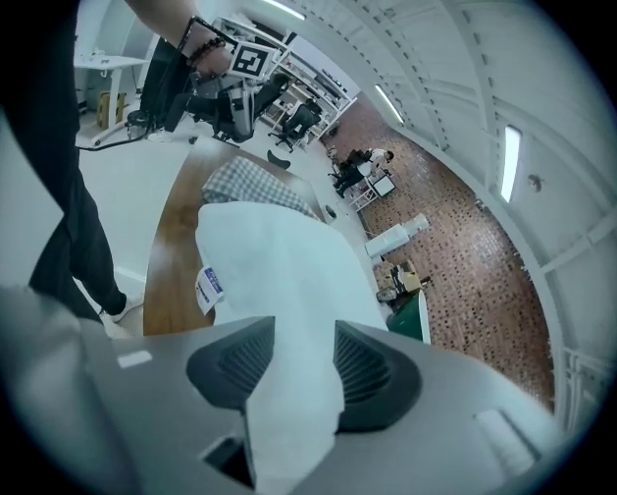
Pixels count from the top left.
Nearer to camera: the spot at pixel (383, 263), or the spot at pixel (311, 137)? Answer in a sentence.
Comparing how far the spot at pixel (383, 263) and the spot at pixel (311, 137) are from the camera, the nearer is the spot at pixel (383, 263).
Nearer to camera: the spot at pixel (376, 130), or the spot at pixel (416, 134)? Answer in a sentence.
The nearer to the camera, of the spot at pixel (376, 130) and the spot at pixel (416, 134), is the spot at pixel (416, 134).
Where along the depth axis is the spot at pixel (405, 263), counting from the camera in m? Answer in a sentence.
The photo places the spot at pixel (405, 263) at a depth of 2.35 m.
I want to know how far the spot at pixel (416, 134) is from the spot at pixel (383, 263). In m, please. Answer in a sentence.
The spot at pixel (416, 134) and the spot at pixel (383, 263) are 4.04 m apart.
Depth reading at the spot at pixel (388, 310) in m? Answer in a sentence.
In camera coordinates, the spot at pixel (388, 310) has a depth of 2.42 m.
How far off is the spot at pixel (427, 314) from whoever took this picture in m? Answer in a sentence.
From the lens, the spot at pixel (427, 314) is about 2.06 m away.
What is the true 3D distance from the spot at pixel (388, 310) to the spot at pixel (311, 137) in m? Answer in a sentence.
The distance of the spot at pixel (388, 310) from the spot at pixel (311, 137) is about 4.64 m.
